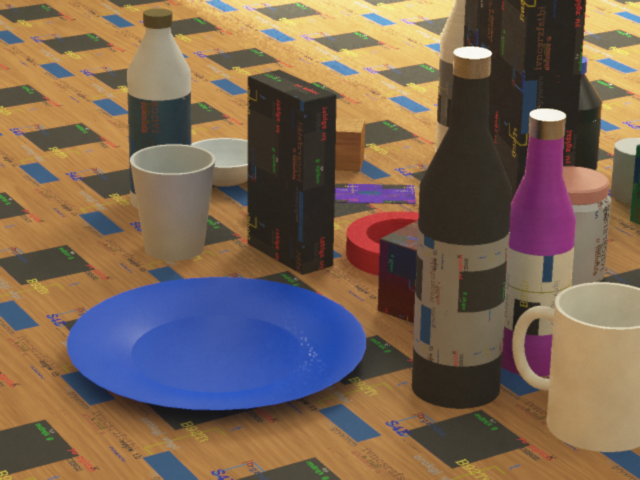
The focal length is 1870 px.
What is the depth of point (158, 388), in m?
1.580
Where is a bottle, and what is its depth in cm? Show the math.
Position in the image: (158, 90)
Edges: (128, 108), (190, 107)
Apparent size = √((190 − 128)² + (108 − 107)²) = 62 px
Real size ≈ 6.4 cm
Depth = focal length × real size / apparent size = 1870 × 6.4 / 62 = 193.0 cm
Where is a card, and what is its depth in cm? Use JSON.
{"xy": [375, 193], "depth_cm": 201.8}
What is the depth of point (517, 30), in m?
1.784
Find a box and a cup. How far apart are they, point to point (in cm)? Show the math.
Box: pixel (291, 170), depth ≈ 179.2 cm
Cup: pixel (173, 198), depth ≈ 181.1 cm
Offset in the image plane ≈ 11.8 cm
Depth offset = 181.1 − 179.2 = 1.9 cm
Total distance = √(offset in the image plane² + depth offset²) = √(11.8² + 1.9²) = 12.0 cm
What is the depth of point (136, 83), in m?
1.913
